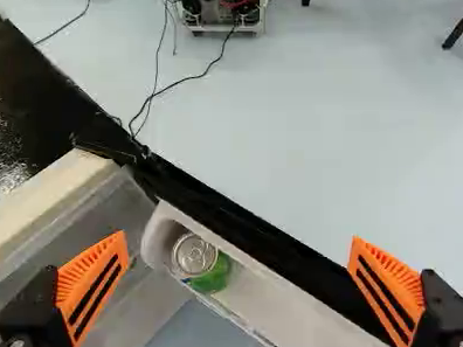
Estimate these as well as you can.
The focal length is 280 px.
the silver lid how wide 50 millimetres
